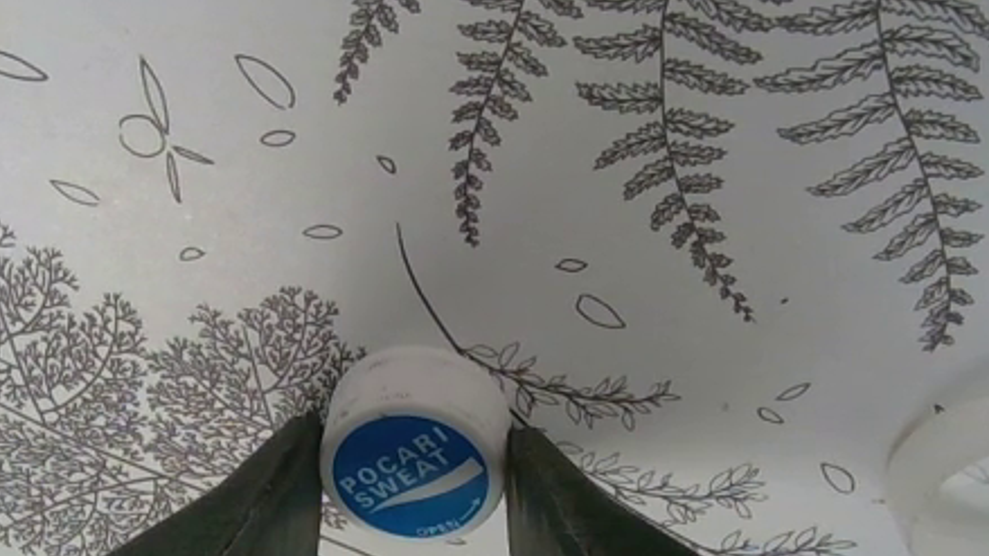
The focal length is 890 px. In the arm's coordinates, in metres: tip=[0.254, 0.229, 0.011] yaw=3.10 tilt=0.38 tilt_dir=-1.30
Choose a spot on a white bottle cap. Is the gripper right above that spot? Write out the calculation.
White bottle cap: pixel (415, 431)
Where the gripper would land: (413, 441)
Error right in the picture ≈ 0.003 m
Error up in the picture ≈ 0.011 m
Picture right, in the arm's axes = (cos(yaw), sin(yaw)) = (cos(3.10), sin(3.10)) = (-0.999, 0.042)
Picture up, in the arm's axes = (-sin(yaw), cos(yaw)) = (-0.042, -0.999)
Move = error right × picture right + error up × picture up = 0.003 × (-0.999, 0.042) + 0.011 × (-0.042, -0.999) = (-0.003, -0.011) m
New position = tip + move = (0.254, 0.229) + (-0.003, -0.011) = (0.251, 0.218) m
Distance to move = √((-0.003)² + (-0.011)²) = 0.011 m
Lined up (within 0.02 m)? 0.011 < 0.02, so yes
